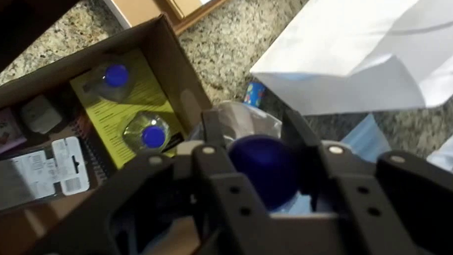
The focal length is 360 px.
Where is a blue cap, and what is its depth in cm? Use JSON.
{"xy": [116, 73], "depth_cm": 47.0}
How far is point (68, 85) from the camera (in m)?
0.649
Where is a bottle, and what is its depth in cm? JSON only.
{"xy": [147, 130], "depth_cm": 47.9}
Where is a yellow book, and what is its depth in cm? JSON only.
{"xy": [109, 114], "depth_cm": 64.1}
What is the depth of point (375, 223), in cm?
8.5
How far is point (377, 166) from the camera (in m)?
0.125
